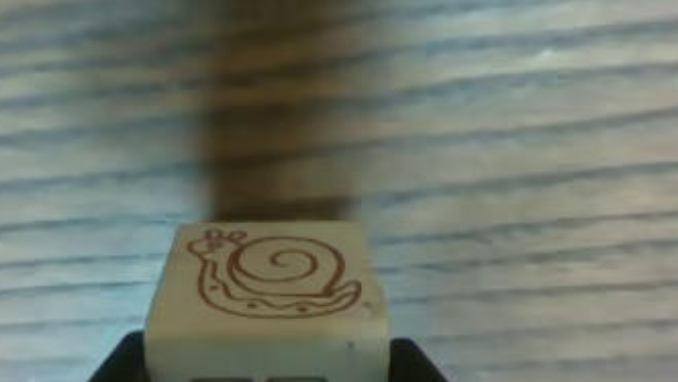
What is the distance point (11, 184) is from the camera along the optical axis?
117 millimetres

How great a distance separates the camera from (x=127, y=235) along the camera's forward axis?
12.3cm

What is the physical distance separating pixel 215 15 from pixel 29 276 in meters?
0.06

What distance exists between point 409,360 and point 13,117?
7.9cm

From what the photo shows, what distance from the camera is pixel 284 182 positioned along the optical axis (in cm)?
12.1

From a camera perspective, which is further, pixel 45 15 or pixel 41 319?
pixel 41 319

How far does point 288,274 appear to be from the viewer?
0.10m

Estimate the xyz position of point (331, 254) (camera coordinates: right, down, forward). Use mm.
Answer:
(-1, 9, 102)

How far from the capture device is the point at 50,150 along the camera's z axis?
11.5 cm

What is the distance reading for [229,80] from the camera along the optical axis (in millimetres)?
113

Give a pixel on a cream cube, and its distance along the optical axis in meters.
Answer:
(266,346), 0.084 meters

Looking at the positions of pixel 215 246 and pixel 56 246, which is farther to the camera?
pixel 56 246

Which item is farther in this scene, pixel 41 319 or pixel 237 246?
pixel 41 319

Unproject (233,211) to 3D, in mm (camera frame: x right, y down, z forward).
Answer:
(-20, 4, 123)

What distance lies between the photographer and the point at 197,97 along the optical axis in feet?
0.37

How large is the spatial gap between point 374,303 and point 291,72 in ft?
0.14

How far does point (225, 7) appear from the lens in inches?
4.25
